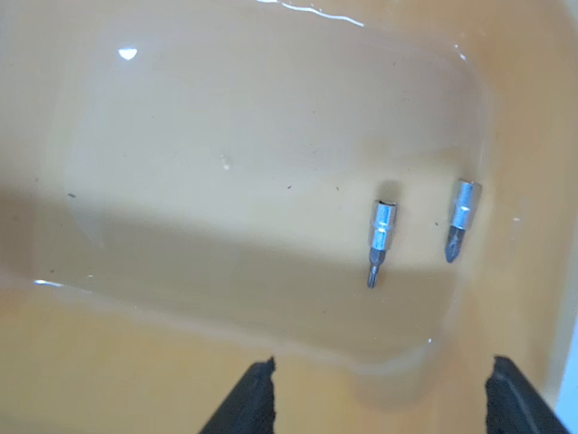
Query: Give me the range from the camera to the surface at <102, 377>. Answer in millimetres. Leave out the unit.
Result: 172
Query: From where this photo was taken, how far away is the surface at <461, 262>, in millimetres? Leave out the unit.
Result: 162
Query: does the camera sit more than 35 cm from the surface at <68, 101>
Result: No
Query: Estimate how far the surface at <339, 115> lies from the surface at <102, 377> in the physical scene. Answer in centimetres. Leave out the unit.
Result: 12.6
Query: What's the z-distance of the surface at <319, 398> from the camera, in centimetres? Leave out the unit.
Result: 16.6
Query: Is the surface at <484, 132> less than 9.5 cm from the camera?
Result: No
